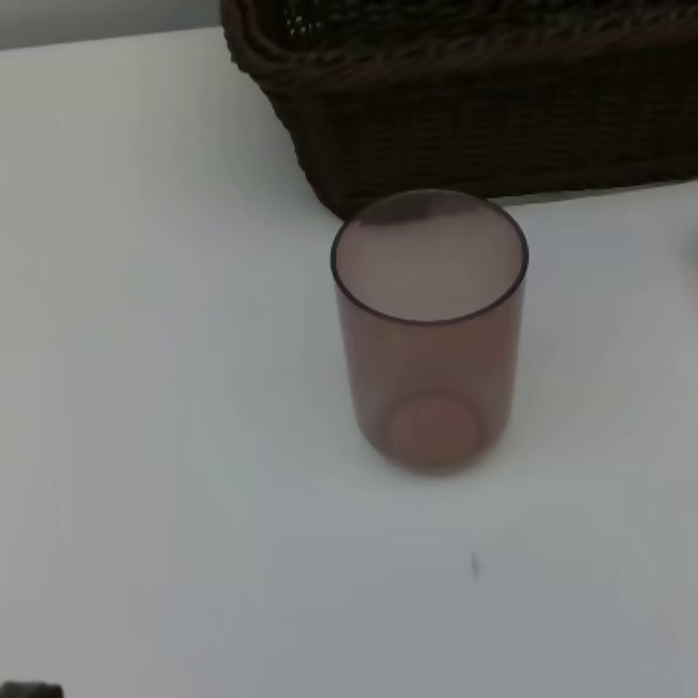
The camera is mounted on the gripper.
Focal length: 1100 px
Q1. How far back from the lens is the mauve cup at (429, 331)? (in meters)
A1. Around 0.359 m.

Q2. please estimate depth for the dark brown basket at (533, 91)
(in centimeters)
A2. Close to 46.7 cm.

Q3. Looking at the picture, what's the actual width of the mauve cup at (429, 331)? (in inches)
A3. I'd say 2.4 in.

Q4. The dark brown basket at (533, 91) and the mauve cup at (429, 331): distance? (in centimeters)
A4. About 16.2 cm, straight-line.

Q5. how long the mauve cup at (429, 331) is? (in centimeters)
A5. Around 10.7 cm long.

